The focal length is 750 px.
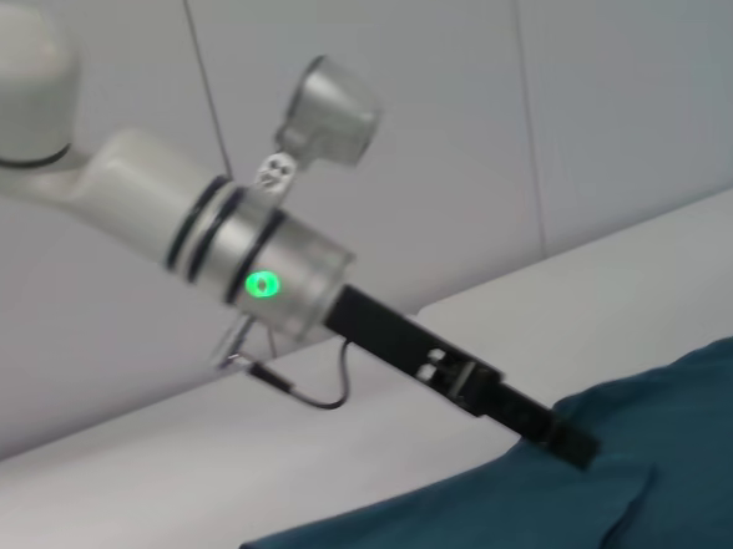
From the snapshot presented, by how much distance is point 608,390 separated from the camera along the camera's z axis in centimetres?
59.2

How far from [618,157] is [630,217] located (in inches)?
3.48

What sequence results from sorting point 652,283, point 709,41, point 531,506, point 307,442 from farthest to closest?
point 709,41, point 652,283, point 307,442, point 531,506

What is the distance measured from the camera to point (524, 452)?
1.775 feet

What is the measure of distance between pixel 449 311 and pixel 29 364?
0.439 metres

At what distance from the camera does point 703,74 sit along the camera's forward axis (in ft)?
3.340

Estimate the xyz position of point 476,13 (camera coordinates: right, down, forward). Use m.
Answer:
(0.122, -0.291, 0.848)

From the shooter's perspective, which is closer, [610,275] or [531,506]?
[531,506]

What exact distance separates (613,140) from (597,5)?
0.169 meters

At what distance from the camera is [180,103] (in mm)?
729

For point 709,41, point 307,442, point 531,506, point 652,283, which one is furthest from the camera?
point 709,41

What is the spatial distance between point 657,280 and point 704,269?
50 millimetres

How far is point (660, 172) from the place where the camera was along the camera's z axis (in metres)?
1.033

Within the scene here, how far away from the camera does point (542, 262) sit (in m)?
0.961

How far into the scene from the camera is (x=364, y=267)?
2.815 feet

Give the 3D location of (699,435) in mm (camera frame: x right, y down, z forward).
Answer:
(227, 110, 518)

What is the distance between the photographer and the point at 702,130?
1044 mm

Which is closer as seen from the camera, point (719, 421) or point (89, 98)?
point (719, 421)

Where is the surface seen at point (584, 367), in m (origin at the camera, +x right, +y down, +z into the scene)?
(0.189, 0.081, 0.657)

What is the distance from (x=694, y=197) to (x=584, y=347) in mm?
485

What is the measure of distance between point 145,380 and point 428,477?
0.353m

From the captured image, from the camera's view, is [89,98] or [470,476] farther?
[89,98]

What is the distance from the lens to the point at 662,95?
39.36 inches
